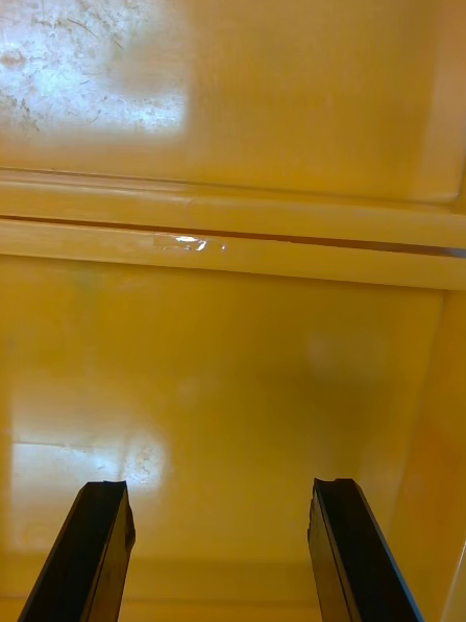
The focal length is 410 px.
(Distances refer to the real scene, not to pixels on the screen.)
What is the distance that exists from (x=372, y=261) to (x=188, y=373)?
0.135 m

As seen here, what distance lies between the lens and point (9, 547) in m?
0.291

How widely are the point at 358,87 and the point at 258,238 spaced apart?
0.381ft

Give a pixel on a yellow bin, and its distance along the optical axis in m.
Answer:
(235, 393), 0.268 m

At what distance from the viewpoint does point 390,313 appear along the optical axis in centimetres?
26.0

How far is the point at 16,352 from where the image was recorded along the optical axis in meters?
0.250

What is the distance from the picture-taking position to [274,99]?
0.724 ft

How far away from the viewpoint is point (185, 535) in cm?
29.8

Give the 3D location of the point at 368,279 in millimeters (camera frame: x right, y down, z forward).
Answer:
(61, -14, 187)

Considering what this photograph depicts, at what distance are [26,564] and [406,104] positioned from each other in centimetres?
39.4

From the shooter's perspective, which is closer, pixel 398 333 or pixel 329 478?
pixel 398 333

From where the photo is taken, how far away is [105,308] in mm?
246

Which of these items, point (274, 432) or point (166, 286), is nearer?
point (166, 286)

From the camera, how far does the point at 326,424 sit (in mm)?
280

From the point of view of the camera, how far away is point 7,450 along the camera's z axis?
10.61 inches

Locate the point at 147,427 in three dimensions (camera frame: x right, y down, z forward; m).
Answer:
(-0.056, 0.077, 0.271)

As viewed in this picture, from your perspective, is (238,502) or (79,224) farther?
(238,502)

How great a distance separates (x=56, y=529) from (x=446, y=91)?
376 mm
